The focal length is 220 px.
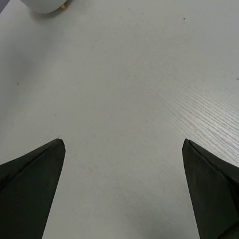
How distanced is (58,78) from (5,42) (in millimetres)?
244

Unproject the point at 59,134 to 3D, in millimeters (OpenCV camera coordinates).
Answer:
(-121, 31, 462)

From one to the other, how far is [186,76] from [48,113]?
29.6cm

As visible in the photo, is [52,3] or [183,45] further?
[52,3]

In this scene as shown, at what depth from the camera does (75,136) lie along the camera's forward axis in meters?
0.444

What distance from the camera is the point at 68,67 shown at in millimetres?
497

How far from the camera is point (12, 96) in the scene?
0.554 m

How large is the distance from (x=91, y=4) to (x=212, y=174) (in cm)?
52.1

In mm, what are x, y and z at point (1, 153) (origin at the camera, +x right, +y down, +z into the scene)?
(-268, 78, 522)

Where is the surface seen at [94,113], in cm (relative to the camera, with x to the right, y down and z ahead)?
(-4.9, -1.0, 43.7)

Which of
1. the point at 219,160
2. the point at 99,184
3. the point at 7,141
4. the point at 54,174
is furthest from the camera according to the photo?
the point at 7,141

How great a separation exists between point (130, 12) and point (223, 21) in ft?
0.617

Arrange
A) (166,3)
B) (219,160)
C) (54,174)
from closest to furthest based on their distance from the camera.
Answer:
1. (219,160)
2. (54,174)
3. (166,3)

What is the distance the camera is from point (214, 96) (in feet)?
1.133

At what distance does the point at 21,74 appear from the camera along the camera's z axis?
22.06 inches

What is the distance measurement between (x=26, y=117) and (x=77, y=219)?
25.4 cm

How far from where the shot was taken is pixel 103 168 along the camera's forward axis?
39.9 centimetres

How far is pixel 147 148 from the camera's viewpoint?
37.3 centimetres

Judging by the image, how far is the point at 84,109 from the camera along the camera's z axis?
1.477ft

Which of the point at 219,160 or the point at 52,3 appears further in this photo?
the point at 52,3

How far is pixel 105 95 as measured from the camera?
0.436 metres

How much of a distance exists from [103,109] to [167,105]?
125 millimetres

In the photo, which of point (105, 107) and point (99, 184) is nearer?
point (99, 184)
